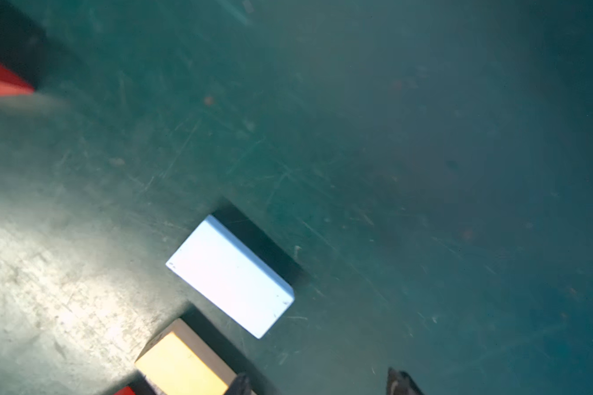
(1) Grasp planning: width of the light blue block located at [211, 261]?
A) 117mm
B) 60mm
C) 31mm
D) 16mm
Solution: C
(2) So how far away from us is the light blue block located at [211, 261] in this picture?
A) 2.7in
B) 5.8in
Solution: B
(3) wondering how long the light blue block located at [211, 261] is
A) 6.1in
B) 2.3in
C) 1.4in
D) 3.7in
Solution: B
